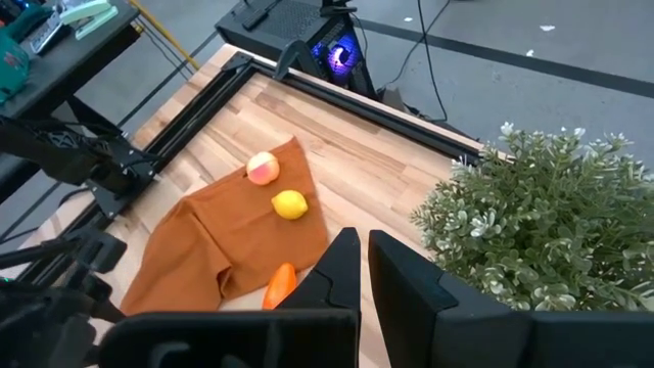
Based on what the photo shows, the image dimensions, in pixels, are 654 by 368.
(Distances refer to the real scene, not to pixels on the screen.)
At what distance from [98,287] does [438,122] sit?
1416 mm

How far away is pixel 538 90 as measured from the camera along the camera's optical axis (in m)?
1.40

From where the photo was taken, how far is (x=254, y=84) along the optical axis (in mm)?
717

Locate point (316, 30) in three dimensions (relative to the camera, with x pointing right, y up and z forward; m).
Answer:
(-0.025, 0.487, 1.031)

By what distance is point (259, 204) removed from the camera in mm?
545

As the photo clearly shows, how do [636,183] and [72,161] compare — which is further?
[72,161]

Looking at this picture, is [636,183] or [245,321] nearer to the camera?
[245,321]

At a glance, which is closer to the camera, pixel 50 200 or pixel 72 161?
pixel 72 161

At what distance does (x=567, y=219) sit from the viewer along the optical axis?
20.0 cm

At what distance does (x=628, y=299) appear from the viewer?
7.51 inches

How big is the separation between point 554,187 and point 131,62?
137.05 inches

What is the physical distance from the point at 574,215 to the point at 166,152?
27.00 inches

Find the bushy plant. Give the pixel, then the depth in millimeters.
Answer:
(553, 225), 205 millimeters

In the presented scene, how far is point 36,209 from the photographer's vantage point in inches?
90.40

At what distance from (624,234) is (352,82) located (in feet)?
3.75

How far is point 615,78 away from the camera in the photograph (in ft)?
4.28

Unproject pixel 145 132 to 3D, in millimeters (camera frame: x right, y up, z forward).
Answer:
(-411, 126, 764)

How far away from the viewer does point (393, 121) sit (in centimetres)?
52.7
